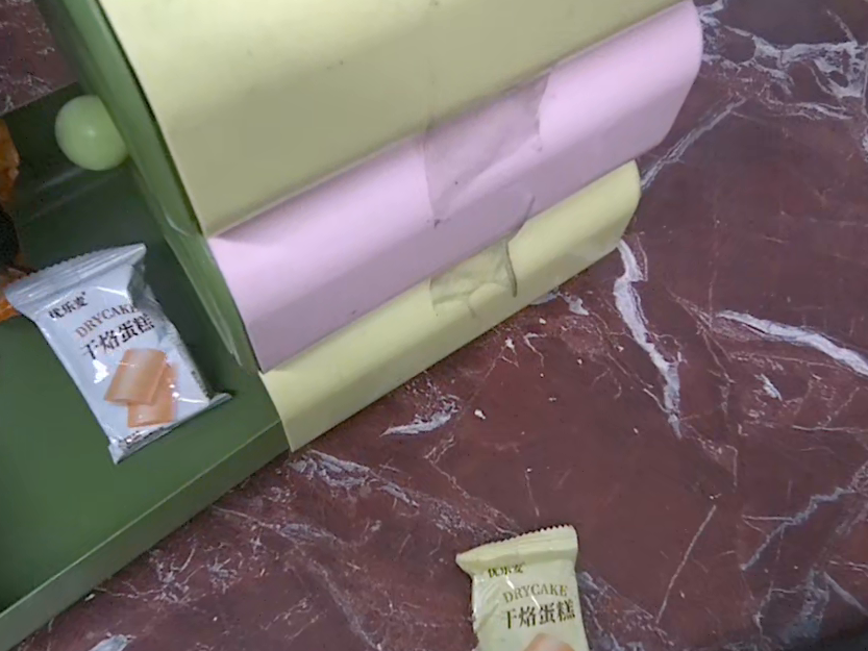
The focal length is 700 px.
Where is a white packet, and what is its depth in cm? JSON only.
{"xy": [88, 302], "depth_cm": 30.1}
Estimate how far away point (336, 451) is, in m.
0.33
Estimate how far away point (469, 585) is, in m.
0.31
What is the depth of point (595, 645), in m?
0.30
